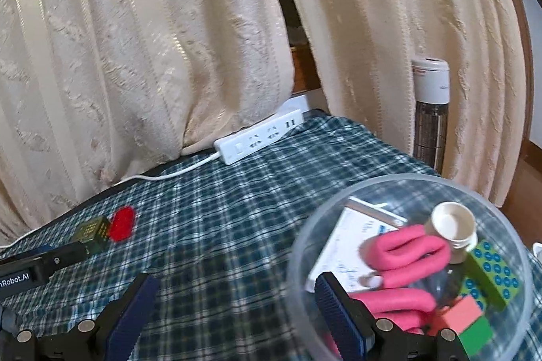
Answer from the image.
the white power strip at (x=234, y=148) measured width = 0.046 meters
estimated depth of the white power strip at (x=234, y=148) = 0.427 meters
